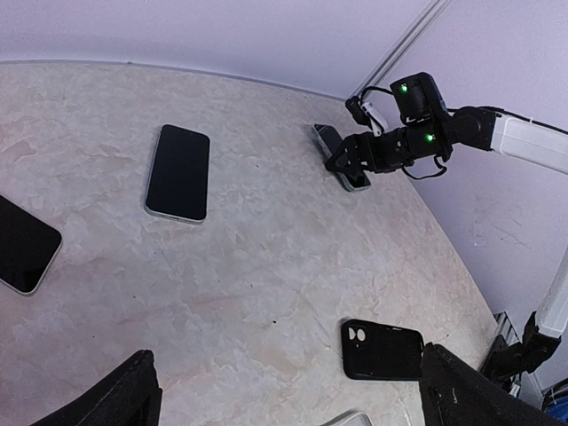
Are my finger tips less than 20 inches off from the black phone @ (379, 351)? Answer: Yes
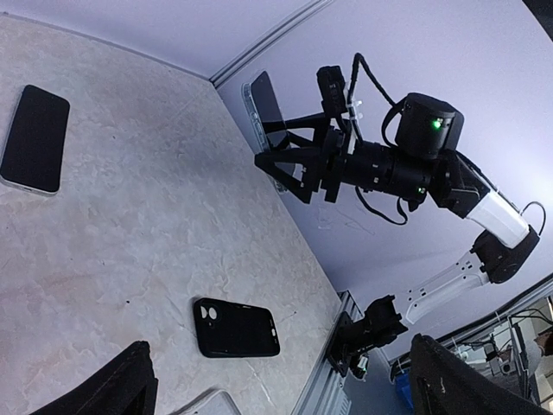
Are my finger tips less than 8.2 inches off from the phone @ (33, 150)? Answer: No
